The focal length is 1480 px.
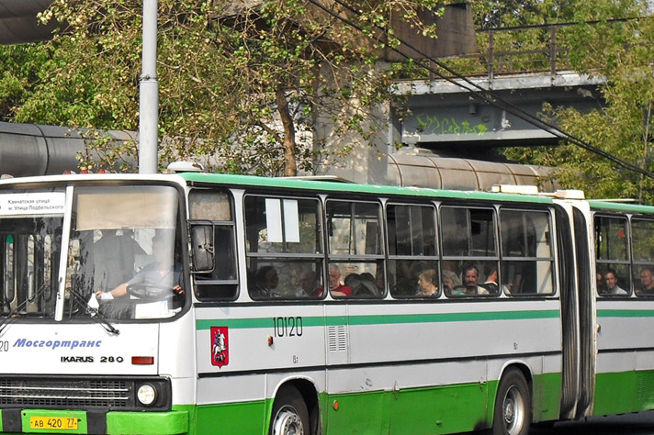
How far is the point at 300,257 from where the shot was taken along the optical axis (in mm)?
13981

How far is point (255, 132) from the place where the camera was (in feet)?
73.1

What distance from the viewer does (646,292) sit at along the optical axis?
20130 mm

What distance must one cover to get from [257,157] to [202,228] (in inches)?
408

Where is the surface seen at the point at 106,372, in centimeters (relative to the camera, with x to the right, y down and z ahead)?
(-186, 130, 1238)

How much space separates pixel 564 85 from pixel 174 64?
61.0 ft

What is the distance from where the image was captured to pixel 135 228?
1262cm

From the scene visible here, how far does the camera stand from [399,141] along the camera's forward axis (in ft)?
110

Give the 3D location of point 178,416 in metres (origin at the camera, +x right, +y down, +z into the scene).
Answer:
(-1.23, 1.65, 12.21)

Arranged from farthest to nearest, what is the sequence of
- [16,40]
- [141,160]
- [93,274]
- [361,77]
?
1. [16,40]
2. [361,77]
3. [141,160]
4. [93,274]

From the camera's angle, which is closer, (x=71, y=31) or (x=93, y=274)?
(x=93, y=274)

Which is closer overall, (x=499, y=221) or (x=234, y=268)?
(x=234, y=268)

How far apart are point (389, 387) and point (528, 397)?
3010mm

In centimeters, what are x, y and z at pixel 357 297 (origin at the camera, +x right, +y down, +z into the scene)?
(31, 80, 1473)

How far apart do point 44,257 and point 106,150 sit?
31.9 feet

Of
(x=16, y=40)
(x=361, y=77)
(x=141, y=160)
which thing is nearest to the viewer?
(x=141, y=160)

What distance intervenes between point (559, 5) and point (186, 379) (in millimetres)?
65963

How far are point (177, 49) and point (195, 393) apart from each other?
9145mm

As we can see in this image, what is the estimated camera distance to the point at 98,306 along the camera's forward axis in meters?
12.6

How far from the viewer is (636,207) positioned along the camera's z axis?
20.2m

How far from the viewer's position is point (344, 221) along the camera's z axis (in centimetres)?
1468

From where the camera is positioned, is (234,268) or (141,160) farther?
(141,160)

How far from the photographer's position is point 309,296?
1404 cm
